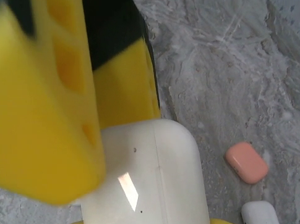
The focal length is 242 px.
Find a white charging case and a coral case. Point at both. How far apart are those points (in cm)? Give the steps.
White charging case: pixel (146, 207), depth ≈ 7.7 cm
Coral case: pixel (246, 162), depth ≈ 33.9 cm
Offset in the image plane ≈ 14.1 cm
Depth offset = 33.9 - 7.7 = 26.2 cm
Total distance = sqrt(offset in the image plane^2 + depth offset^2) = sqrt(14.1^2 + 26.2^2) = 29.8 cm
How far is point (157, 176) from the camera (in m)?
0.077
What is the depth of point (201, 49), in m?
0.470
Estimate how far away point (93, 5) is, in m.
0.098
